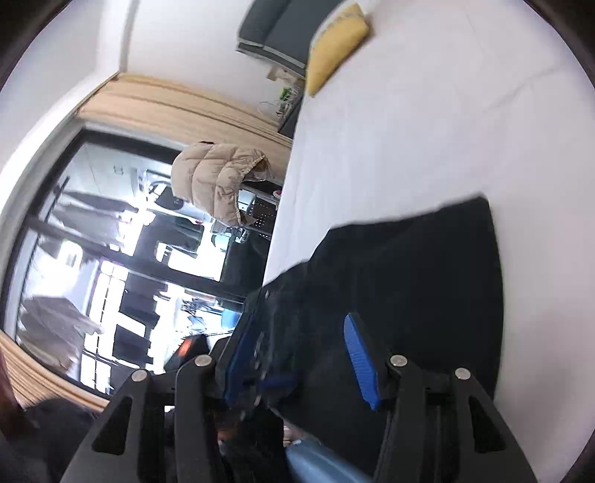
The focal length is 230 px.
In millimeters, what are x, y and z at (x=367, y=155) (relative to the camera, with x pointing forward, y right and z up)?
(373, 119, 180)

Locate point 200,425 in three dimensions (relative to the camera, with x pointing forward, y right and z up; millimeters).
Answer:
(46, -28, -47)

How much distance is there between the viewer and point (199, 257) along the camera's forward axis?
2961 mm

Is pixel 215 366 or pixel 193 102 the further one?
pixel 193 102

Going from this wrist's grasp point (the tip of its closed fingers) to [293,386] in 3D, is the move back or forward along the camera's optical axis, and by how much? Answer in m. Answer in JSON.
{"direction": "forward", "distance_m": 0.101}

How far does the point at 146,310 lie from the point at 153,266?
4.502 feet

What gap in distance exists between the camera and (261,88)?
1926mm

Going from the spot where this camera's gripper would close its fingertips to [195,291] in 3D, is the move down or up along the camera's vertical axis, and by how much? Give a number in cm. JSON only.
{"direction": "down", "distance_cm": 20.6}

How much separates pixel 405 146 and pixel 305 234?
0.952 feet

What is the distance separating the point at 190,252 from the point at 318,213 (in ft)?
9.347

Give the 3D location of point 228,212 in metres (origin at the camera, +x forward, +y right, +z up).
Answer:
(1.534, -0.509, 0.303)

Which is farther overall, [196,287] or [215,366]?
[196,287]

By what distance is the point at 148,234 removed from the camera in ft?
8.241

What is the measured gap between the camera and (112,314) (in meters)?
1.992

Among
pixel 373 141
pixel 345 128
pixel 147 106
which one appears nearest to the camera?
pixel 373 141

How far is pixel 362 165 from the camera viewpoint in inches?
14.94

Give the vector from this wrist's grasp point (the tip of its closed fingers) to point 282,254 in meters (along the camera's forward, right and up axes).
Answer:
(0.474, -0.050, 0.040)

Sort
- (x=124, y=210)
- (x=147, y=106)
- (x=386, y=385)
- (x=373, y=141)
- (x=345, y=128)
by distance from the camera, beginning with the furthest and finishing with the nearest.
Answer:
(x=124, y=210), (x=147, y=106), (x=345, y=128), (x=373, y=141), (x=386, y=385)

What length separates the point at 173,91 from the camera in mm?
1566

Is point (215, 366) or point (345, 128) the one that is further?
point (345, 128)

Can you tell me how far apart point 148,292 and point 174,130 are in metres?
1.870

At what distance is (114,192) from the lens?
2116mm

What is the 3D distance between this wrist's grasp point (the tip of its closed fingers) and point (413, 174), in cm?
24.3

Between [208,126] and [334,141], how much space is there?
5.457 ft

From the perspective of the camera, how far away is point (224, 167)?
1.447 meters

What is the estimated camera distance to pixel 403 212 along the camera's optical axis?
0.862ft

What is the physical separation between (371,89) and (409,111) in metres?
0.213
